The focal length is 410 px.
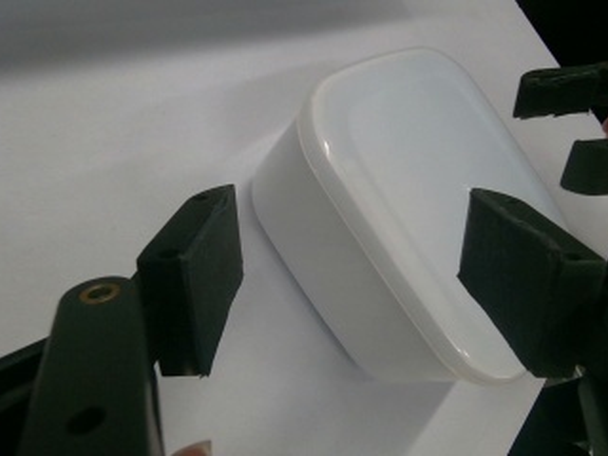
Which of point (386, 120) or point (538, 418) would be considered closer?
point (386, 120)

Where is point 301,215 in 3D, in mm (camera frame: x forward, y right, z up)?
(148, -1, 4)

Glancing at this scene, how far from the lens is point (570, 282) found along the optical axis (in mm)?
73

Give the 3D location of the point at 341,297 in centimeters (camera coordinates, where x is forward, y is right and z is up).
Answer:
(15.6, 1.4, -2.6)

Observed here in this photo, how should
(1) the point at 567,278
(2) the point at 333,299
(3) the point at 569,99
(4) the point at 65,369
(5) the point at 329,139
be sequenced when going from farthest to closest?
1. (3) the point at 569,99
2. (2) the point at 333,299
3. (5) the point at 329,139
4. (1) the point at 567,278
5. (4) the point at 65,369

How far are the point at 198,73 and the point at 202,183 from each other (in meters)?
0.057

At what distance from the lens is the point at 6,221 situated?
13.2 centimetres

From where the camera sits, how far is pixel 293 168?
14.0 centimetres

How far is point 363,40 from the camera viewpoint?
0.886ft

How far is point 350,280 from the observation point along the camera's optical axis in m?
0.146

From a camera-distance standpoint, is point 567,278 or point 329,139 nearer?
point 567,278

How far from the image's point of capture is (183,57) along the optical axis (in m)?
0.191

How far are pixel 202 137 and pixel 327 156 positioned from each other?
75 millimetres

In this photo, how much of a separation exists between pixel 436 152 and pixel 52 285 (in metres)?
0.139

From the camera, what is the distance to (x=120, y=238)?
148 millimetres

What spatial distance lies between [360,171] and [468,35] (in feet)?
0.995

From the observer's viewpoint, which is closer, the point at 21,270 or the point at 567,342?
the point at 567,342

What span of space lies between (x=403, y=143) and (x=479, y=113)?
62mm

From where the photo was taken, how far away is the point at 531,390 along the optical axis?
8.84 inches

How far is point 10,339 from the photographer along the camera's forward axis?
0.399 feet

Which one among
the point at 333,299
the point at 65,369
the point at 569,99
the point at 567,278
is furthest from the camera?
the point at 569,99

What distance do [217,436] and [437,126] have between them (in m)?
0.140

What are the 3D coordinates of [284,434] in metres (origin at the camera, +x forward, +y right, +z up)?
(0.150, -0.007, -0.075)
